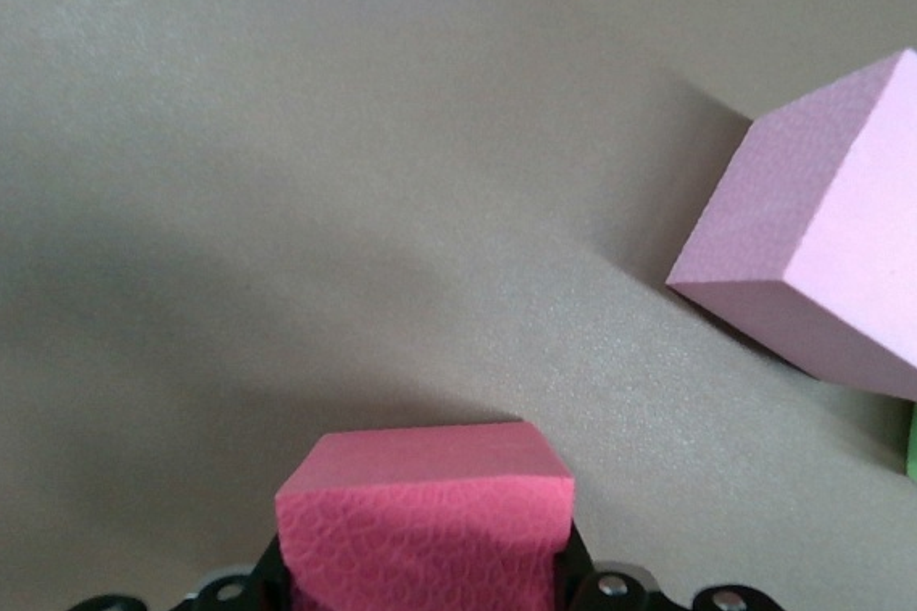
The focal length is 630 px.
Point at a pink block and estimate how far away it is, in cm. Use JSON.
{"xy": [423, 536], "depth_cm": 12.5}
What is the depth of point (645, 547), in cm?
19.1
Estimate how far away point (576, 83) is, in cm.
18.9
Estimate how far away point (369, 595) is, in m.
0.124
